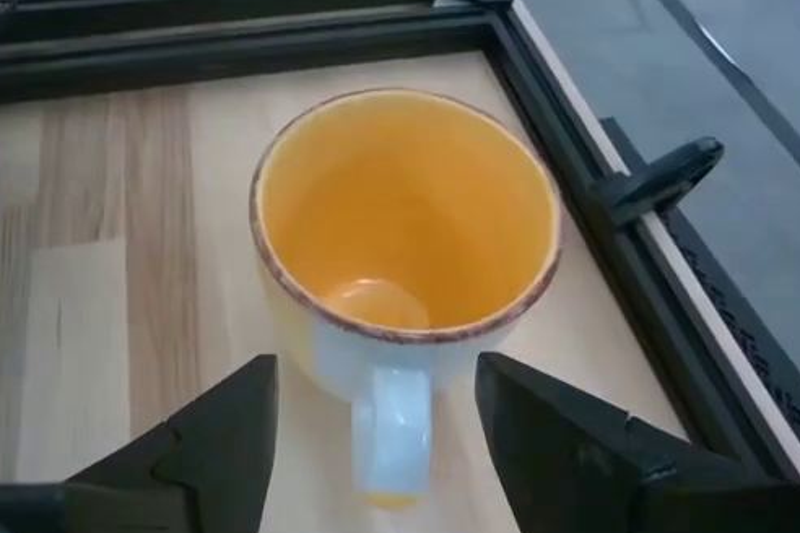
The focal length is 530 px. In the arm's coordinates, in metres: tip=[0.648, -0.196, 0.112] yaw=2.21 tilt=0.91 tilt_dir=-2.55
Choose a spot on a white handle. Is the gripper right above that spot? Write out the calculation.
White handle: pixel (394, 424)
Spot straight below the gripper: (355, 429)
Offset right in the image ≈ 0.009 m
Offset up in the image ≈ -0.001 m
Image right, in the arm's axes = (cos(yaw), sin(yaw)) = (cos(2.21), sin(2.21)) = (-0.597, 0.803)
Image up, in the arm's axes = (-sin(yaw), cos(yaw)) = (-0.803, -0.597)
Move = offset right × image right + offset up × image up = 0.009 × (-0.597, 0.803) + (-0.001) × (-0.803, -0.597) = (-0.005, 0.008) m
Target = tip + move = (0.648, -0.196) + (-0.005, 0.008) = (0.643, -0.188) m
Distance to move = √((-0.005)² + 0.008²) = 0.009 m
Lined up (within 0.02 m)? 0.009 < 0.02, so yes
